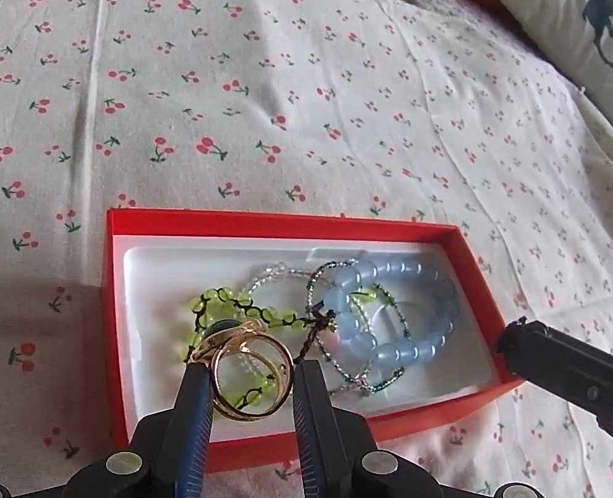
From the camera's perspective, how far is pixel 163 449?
78mm

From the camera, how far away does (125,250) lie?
0.170 m

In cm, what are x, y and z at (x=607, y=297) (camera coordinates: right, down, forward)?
(29.5, 4.6, 37.5)

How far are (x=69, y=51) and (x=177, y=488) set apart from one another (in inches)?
11.78

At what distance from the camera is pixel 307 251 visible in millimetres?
210

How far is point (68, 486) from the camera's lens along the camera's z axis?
0.064 m

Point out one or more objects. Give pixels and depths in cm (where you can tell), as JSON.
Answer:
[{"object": "gold ring", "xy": [248, 376]}, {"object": "red box", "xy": [158, 224], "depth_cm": 17.6}]

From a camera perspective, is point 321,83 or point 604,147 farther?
point 604,147

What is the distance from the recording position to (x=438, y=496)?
0.228ft

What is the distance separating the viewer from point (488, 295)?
8.76 inches

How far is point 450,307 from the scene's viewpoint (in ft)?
0.744

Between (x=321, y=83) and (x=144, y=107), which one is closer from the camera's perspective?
(x=144, y=107)

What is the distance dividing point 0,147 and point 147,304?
0.134 m

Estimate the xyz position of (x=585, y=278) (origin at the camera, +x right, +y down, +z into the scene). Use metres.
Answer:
(0.265, 0.027, 0.376)

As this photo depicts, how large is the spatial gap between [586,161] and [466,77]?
0.207 metres

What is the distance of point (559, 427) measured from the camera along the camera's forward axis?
0.261m

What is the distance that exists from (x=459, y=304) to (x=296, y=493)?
4.90 inches

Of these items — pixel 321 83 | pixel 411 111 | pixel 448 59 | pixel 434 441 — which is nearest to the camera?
pixel 434 441
